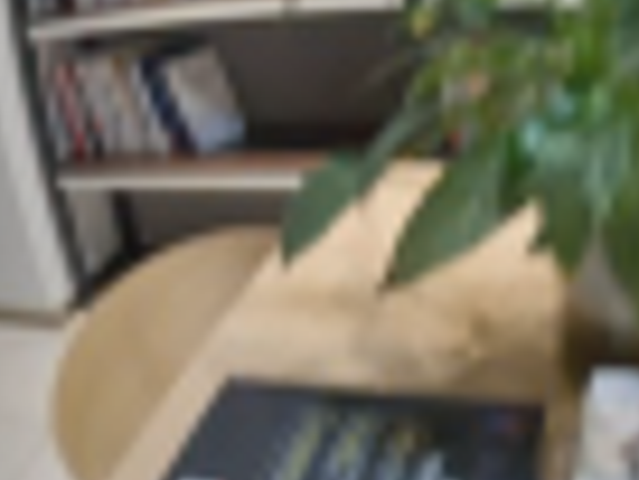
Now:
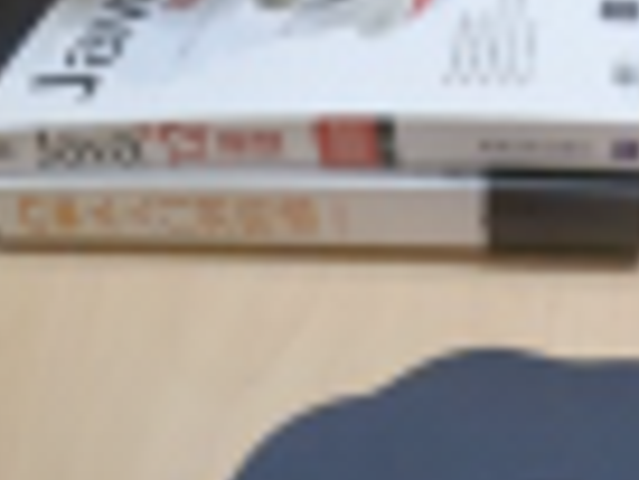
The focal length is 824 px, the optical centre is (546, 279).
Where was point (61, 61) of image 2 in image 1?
out of view
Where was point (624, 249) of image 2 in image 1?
out of view
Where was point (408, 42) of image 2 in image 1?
out of view
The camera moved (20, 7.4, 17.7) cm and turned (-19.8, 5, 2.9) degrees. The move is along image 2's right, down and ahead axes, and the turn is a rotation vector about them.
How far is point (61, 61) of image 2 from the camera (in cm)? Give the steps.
In image 1: out of view, so can't triangulate
Depth ≈ 28.0 cm
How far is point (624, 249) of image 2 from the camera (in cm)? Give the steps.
In image 1: out of view, so can't triangulate
Depth ≈ 27.8 cm
